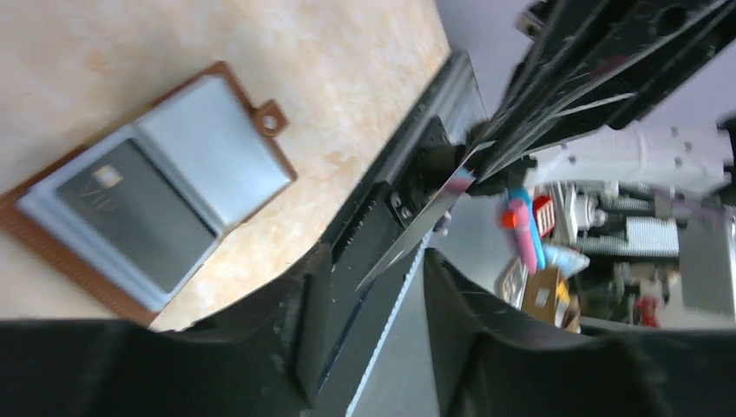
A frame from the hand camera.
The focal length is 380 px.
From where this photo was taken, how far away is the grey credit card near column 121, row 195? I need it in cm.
21.6cm
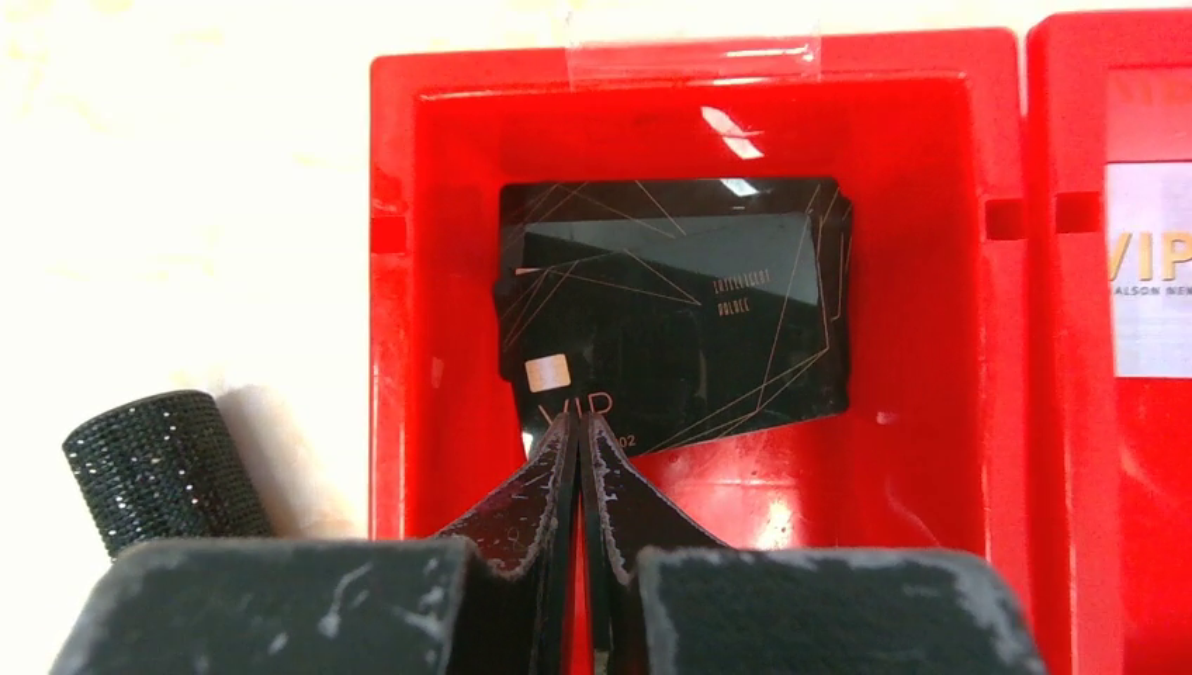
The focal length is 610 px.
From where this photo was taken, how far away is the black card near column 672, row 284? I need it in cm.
15.6cm
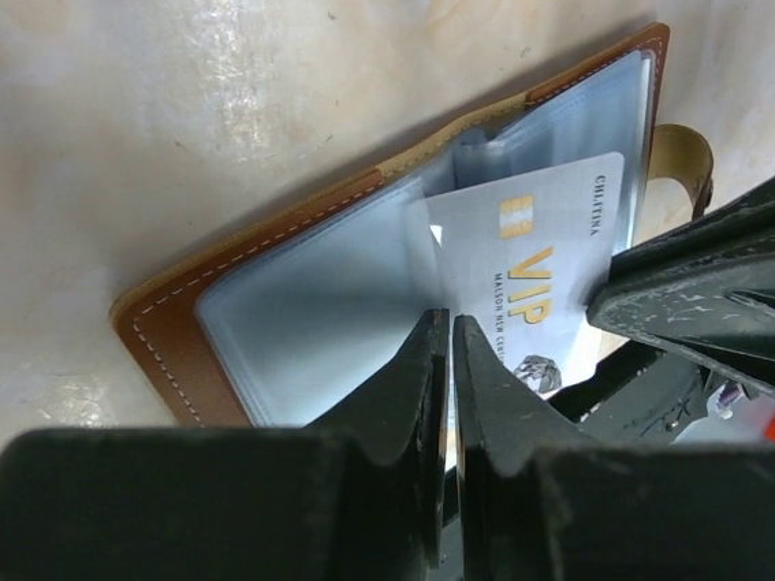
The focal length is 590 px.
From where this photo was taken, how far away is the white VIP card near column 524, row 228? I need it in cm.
14.7cm
